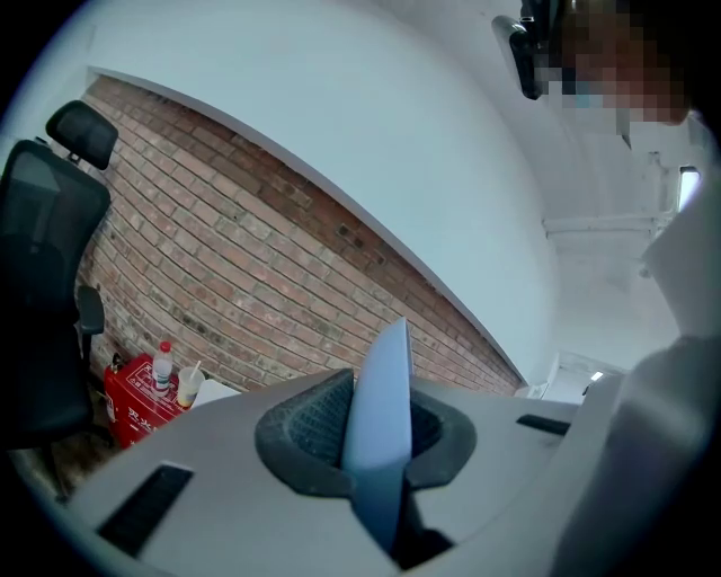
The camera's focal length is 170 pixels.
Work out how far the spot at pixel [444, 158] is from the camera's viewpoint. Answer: Around 593 mm.
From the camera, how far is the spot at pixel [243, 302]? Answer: About 538 mm.
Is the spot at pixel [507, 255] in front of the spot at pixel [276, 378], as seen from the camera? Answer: No
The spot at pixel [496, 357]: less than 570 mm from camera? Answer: No
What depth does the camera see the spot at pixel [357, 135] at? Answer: About 464 mm.
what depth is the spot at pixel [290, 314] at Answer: The camera is 599 mm from the spot at pixel [290, 314].
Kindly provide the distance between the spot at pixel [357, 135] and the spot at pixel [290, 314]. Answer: Best guess: 679 mm.
